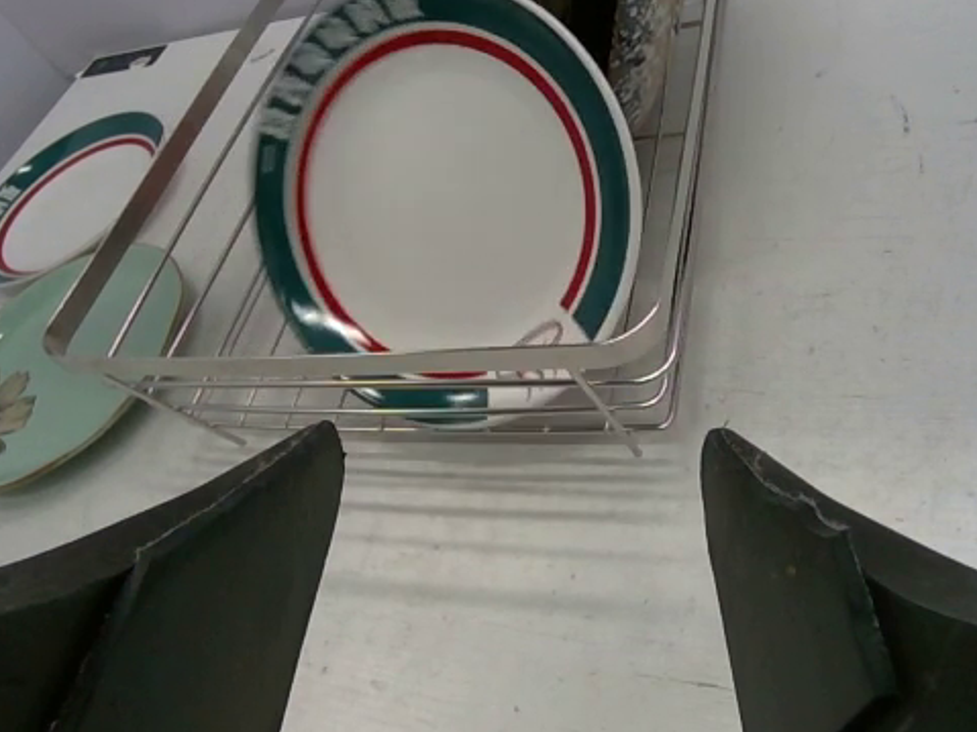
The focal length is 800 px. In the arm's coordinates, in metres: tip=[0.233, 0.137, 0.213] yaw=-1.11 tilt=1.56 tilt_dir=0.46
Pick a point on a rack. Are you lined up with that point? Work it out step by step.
Rack: at (233, 335)
Spot straight below the gripper: (714, 720)
Gap right in the image: about -0.280 m
Gap up in the image: about 0.255 m
Image right, in the arm's axes = (cos(yaw), sin(yaw)) = (cos(-1.11), sin(-1.11)) = (0.445, -0.896)
Image up, in the arm's axes = (-sin(yaw), cos(yaw)) = (0.896, 0.445)
Move = gap right * image right + gap up * image up = -0.280 * (0.445, -0.896) + 0.255 * (0.896, 0.445) = (0.104, 0.364) m
Goal = tip + move = (0.233, 0.137) + (0.104, 0.364) = (0.337, 0.501) m
Length of the move = sqrt(0.104^2 + 0.364^2) = 0.379 m
Lined up (within 0.02 m)? 0.379 >= 0.02, so no
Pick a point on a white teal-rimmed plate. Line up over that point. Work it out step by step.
White teal-rimmed plate: at (445, 172)
Spot straight below the gripper: (714, 720)
Gap right in the image: about -0.078 m
Gap up in the image: about 0.220 m
Image right, in the arm's axes = (cos(yaw), sin(yaw)) = (cos(-1.11), sin(-1.11)) = (0.445, -0.896)
Image up, in the arm's axes = (-sin(yaw), cos(yaw)) = (0.896, 0.445)
Move = gap right * image right + gap up * image up = -0.078 * (0.445, -0.896) + 0.220 * (0.896, 0.445) = (0.162, 0.168) m
Goal = tip + move = (0.233, 0.137) + (0.162, 0.168) = (0.395, 0.305) m
Length of the move = sqrt(0.162^2 + 0.168^2) = 0.233 m
Lined up before the move (within 0.02 m)? 0.233 >= 0.02, so no
